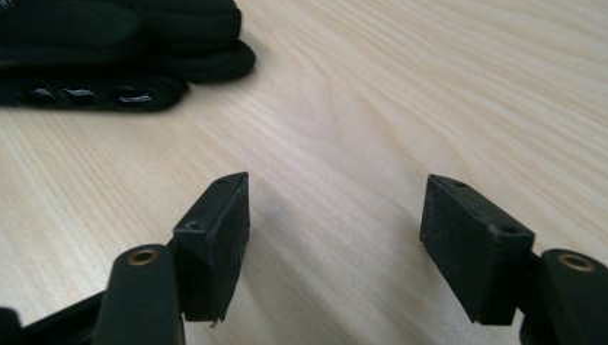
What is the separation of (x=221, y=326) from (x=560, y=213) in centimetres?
12.3

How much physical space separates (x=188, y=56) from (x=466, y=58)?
128 millimetres

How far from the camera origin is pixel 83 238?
107 millimetres

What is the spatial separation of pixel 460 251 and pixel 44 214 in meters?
0.134

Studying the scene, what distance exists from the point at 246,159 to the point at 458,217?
0.078 meters

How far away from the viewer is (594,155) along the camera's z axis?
0.125 meters

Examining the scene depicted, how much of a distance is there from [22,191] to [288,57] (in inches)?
4.66

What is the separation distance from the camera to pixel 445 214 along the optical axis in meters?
0.080

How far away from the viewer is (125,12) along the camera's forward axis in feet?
0.394

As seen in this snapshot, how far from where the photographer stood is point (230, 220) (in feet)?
0.241

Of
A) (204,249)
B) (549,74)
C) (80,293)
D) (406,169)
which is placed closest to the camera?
(204,249)

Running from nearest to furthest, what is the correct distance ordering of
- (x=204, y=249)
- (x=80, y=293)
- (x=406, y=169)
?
(x=204, y=249) < (x=80, y=293) < (x=406, y=169)

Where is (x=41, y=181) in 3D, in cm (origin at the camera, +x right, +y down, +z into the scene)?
(-9.8, 0.3, 11.7)

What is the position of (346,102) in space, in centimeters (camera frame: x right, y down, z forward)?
(1.9, -3.0, 13.7)

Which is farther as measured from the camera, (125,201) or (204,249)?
(125,201)

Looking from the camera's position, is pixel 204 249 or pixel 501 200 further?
pixel 501 200

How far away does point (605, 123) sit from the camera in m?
0.132

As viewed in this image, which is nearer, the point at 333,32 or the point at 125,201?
the point at 125,201

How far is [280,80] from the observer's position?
5.58 inches

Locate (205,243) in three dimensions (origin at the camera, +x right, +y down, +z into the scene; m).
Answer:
(-0.019, 0.014, 0.062)

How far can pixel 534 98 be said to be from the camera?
0.139 m

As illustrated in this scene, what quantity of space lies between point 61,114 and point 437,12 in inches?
7.32

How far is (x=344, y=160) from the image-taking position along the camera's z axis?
0.403 ft
